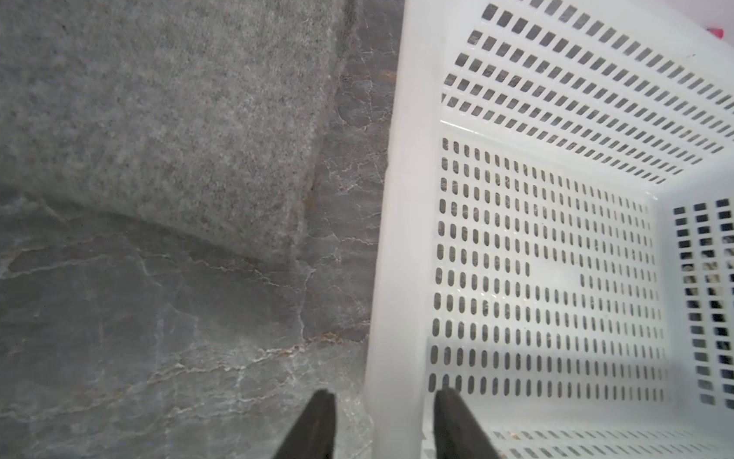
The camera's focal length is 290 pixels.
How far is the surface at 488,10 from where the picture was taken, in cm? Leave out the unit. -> 16.0
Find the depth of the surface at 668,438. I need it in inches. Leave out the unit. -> 7.5
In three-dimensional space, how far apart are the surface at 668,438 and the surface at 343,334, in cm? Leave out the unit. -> 23.6
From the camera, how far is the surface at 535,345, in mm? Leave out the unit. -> 198
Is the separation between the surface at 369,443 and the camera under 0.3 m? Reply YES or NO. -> YES
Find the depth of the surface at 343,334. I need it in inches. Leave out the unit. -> 7.0
